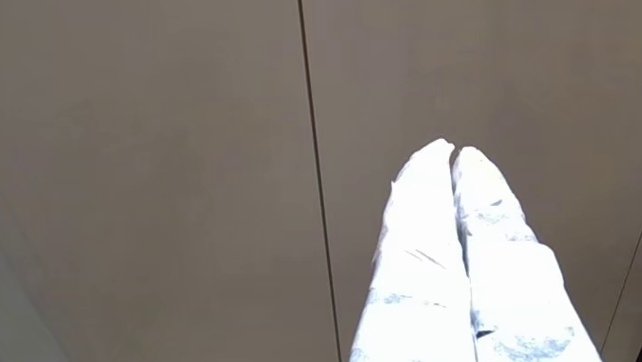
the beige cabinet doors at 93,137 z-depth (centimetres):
80.8
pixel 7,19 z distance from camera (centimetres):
70.9
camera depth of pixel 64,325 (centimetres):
111.1
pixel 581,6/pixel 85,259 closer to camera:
pixel 581,6
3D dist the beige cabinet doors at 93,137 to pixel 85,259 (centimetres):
26.1
